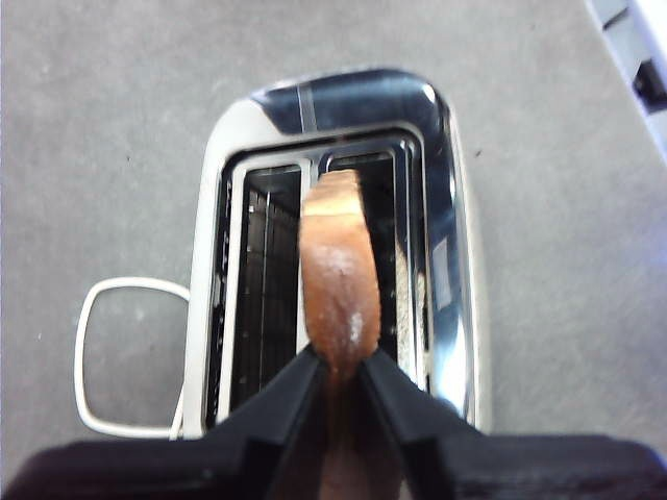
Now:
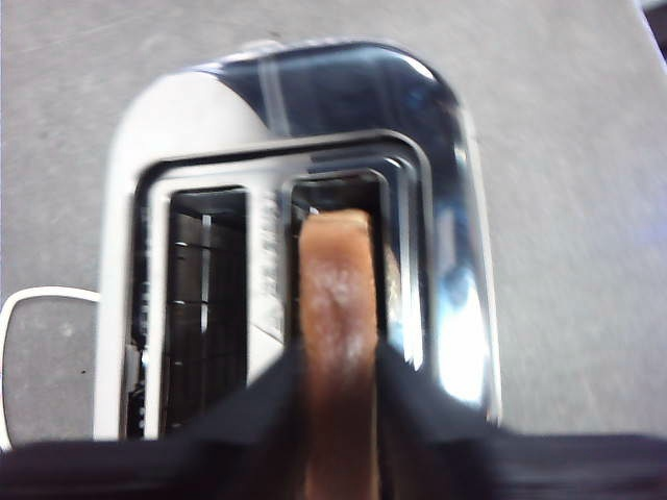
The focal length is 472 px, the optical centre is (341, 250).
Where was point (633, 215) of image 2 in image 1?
[609, 209]
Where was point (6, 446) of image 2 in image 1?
[81, 414]
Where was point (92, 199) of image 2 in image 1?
[166, 207]
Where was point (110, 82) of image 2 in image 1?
[186, 116]
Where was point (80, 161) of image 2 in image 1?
[158, 178]
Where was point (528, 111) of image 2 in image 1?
[522, 130]
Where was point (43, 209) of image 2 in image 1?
[125, 216]
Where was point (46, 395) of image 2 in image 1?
[119, 369]
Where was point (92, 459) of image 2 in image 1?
on the gripper
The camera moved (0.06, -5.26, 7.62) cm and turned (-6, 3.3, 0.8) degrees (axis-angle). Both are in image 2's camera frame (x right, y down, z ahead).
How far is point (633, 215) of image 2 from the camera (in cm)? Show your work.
In image 1: (609, 209)
Lens distortion: small
Corrected for the turn = (609, 209) rotated by (6, -3.3, -0.8) degrees = (577, 157)
Shift in y = 157 - 215 = -58 px
Pixels from centre = 157 - 250 = -93 px
Depth = (focal length * move down - pixels from centre * move ahead) / shift = (472 * (-5.26) - (-93) * 7.62) / (-58) = (-2482.72 - (-708.66)) / (-58) = -1774.06 / (-58) = 30.6 cm
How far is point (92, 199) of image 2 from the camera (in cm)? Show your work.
In image 1: (166, 207)
Lens distortion: small
Corrected for the turn = (166, 207) rotated by (6, -3.3, -0.8) degrees = (130, 158)
Shift in y = 158 - 199 = -41 px
Pixels from centre = 158 - 250 = -92 px
Depth = (focal length * move down - pixels from centre * move ahead) / shift = (472 * (-5.26) - (-92) * 7.62) / (-41) = (-2482.72 - (-701.04)) / (-41) = -1781.68 / (-41) = 43.5 cm
